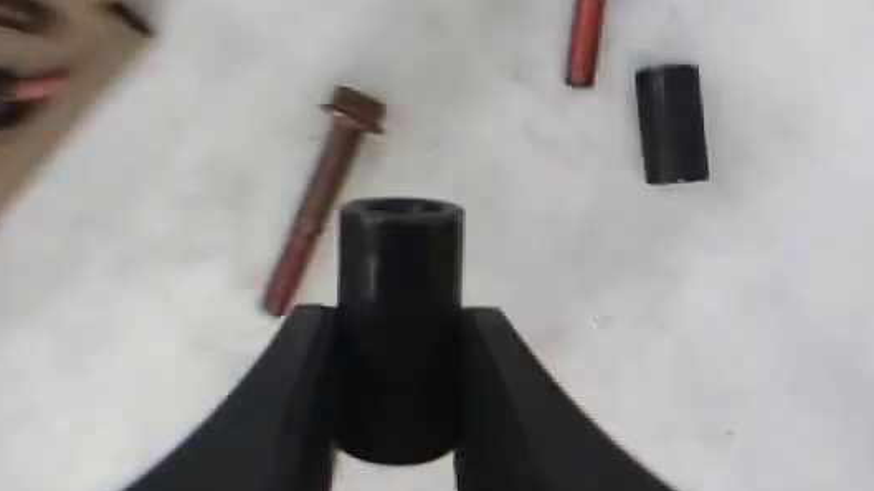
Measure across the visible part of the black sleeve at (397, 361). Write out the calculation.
Physical size ≈ 3.6 cm
Edges: (396, 464), (400, 199)
Size in the image = √((400 - 396)² + (464 - 199)²) = 265 px
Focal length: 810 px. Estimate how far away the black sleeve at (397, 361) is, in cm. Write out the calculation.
Distance from the camera = focal length × physical size / size in the image = 810 × 3.6 / 265 = 11.0 cm
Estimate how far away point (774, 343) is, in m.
0.243
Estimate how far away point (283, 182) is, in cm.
24.4
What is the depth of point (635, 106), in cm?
24.1
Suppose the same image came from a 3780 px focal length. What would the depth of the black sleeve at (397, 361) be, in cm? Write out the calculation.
Distance from the camera = focal length × physical size / size in the image = 3780 × 3.6 / 265 = 51.4 cm
